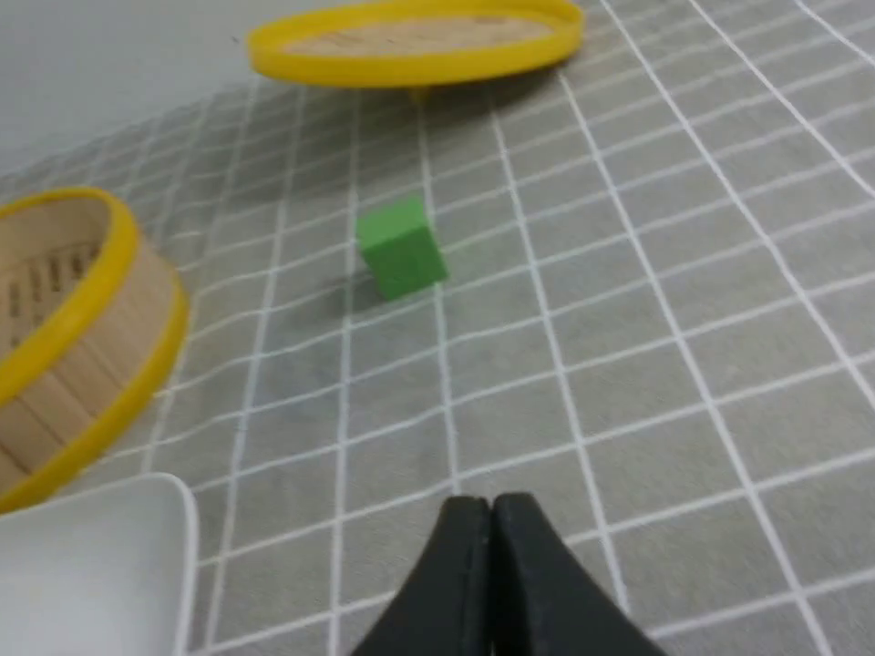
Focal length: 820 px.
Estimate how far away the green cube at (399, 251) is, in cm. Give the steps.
Actual size ≈ 4.5 cm
Endpoints: (384, 207), (414, 290)
Apparent size = √((414 - 384)² + (290 - 207)²) = 88 px
Distance = focal length · actual size / apparent size = 820 · 4.5 / 88 = 41.9 cm
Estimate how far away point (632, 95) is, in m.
0.50
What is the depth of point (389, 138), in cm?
57.5
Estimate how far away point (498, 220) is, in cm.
44.9
